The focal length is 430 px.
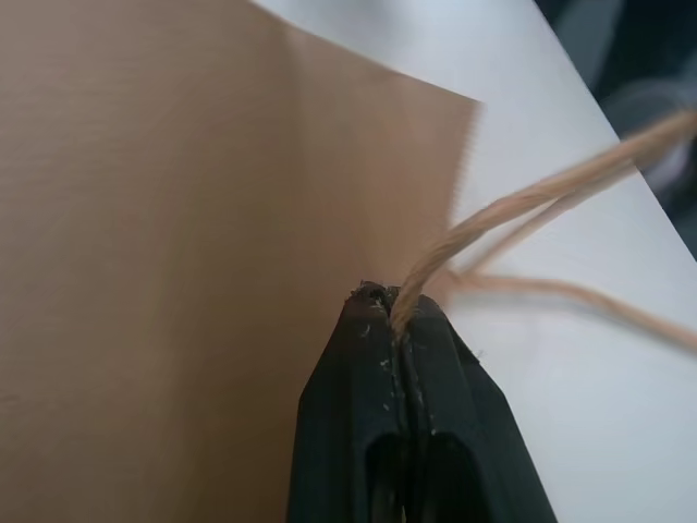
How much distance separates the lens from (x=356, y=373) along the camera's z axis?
63 millimetres

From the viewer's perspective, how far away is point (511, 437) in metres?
0.059

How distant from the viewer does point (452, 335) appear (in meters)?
0.073

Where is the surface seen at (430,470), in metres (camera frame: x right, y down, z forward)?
(0.011, 0.028, 0.058)

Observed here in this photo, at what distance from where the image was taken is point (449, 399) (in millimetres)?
60

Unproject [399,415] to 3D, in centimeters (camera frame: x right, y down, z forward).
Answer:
(0.7, 2.1, 5.9)

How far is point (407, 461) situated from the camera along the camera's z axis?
0.060 m

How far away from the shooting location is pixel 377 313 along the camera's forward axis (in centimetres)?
7.5

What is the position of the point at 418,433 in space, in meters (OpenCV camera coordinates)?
(0.010, 0.023, 0.058)

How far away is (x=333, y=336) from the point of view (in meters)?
0.072

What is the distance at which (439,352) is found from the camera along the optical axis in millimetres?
67

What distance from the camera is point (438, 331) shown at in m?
0.071
